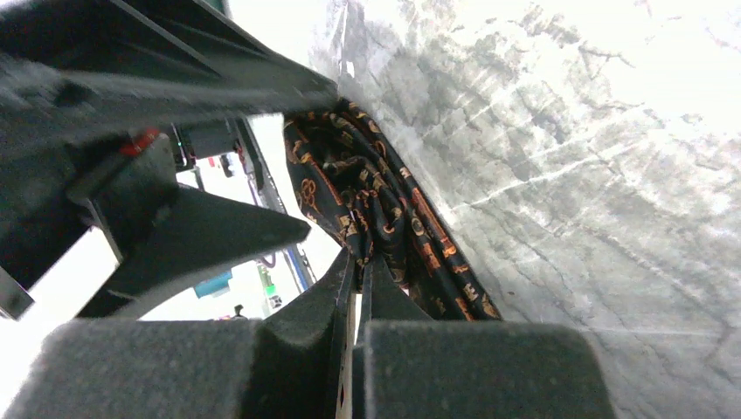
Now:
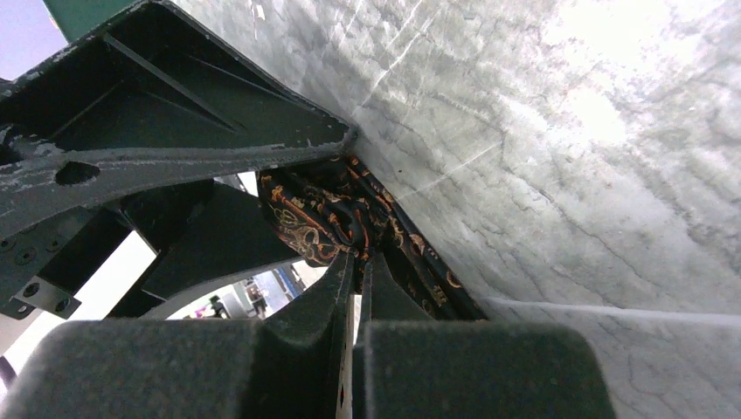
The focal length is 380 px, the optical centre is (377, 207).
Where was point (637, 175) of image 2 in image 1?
out of view
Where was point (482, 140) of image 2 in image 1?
[678, 318]
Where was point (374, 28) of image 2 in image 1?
[516, 129]
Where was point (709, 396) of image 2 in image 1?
out of view
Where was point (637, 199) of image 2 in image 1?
out of view
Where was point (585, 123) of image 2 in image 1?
out of view
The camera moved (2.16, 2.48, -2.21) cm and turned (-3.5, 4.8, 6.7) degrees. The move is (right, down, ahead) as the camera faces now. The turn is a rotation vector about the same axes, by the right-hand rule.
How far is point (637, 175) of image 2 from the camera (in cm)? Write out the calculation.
Match in image 1: out of view, so can't triangulate
Estimated depth: about 6.4 cm
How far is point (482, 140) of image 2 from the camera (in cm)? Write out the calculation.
Match in image 1: (678, 318)
Lens distortion: small
Corrected for the turn = (678, 318) rotated by (3.5, -4.8, -6.7) degrees = (635, 256)
Disparity in x = 635 - 482 = 153 px
Pixels from centre = 635 - 377 = 258 px
Depth = (focal length * move right - pixels from centre * move ahead) / disparity = (380 * 2.16 - 258 * (-2.21)) / 153 = (820.8 - (-570.18)) / 153 = 1390.98 / 153 = 9.1 cm
